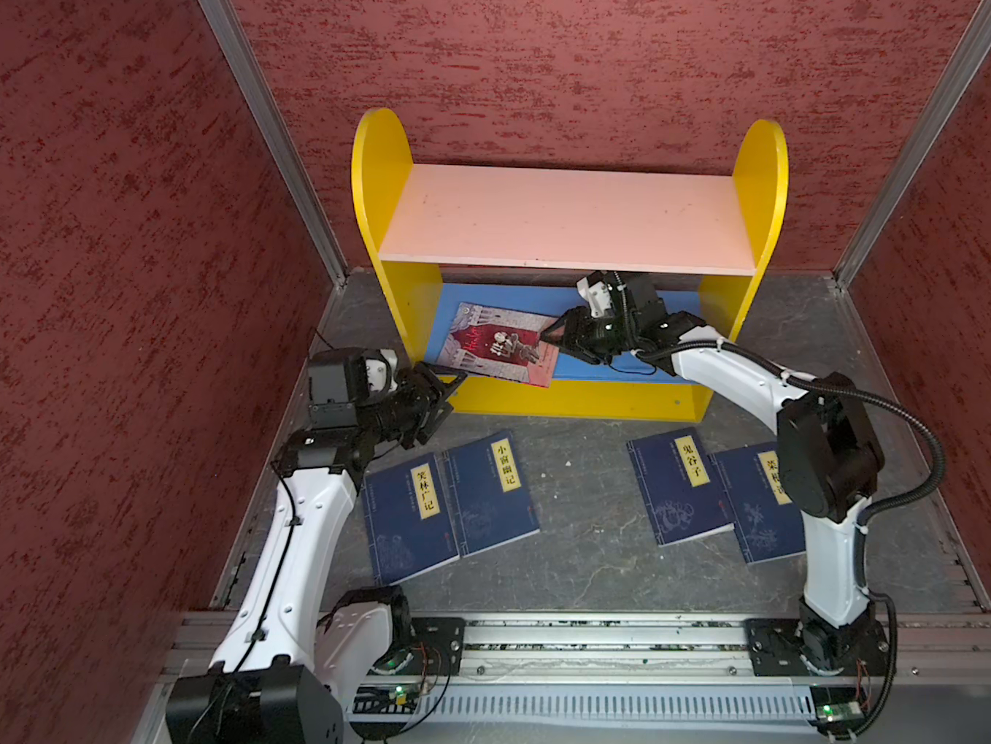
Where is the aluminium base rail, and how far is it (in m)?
(501, 645), 0.767 m
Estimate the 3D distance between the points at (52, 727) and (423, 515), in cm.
45.4
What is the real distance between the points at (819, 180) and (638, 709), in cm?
98.0
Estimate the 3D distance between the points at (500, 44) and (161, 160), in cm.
52.4
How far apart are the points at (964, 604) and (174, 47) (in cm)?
144.6
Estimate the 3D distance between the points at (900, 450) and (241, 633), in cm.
105.1
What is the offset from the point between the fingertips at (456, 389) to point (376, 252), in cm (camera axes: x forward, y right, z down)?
-11.3, -7.9, -19.1
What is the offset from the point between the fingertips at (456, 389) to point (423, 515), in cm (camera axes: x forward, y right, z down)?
7.2, -6.9, 21.5
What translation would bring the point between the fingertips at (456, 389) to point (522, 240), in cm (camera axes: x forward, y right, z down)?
-8.3, 10.7, -21.1
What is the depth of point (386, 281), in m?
0.720
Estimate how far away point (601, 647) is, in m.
0.767
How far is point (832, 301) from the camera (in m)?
1.198
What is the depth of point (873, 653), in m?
0.749
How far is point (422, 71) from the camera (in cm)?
89.8
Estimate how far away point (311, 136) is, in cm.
99.5
